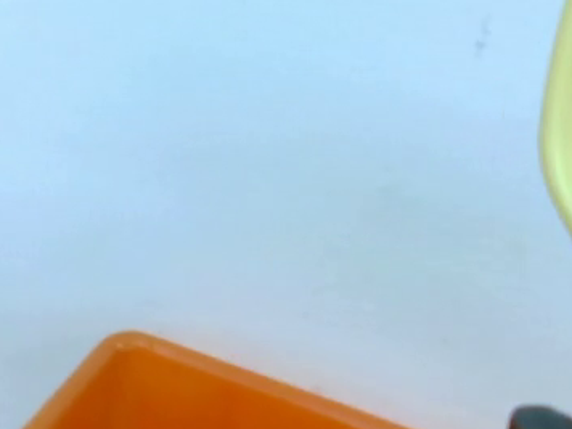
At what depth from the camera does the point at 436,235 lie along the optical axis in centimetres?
24.0

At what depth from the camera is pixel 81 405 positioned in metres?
0.247

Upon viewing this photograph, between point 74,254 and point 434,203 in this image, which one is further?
point 74,254

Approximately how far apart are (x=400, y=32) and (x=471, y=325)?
0.075 meters

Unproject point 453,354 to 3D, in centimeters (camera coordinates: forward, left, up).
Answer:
(25.0, -4.3, -3.6)

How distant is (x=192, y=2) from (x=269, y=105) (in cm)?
3.1

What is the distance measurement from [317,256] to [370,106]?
1.70 inches

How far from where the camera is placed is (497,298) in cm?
24.1

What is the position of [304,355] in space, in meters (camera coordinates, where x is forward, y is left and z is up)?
(0.265, -0.005, -0.038)

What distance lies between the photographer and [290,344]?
265 millimetres

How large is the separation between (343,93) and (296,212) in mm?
34

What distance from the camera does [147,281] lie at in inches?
10.73

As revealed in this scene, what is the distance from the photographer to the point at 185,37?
239mm

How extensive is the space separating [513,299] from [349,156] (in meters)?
0.053

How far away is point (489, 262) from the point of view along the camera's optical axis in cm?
23.8

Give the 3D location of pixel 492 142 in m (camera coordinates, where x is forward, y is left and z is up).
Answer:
(0.227, -0.047, 0.017)

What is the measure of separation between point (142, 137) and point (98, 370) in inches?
2.44

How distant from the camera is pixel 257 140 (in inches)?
9.62

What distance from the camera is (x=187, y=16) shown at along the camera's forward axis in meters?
0.237
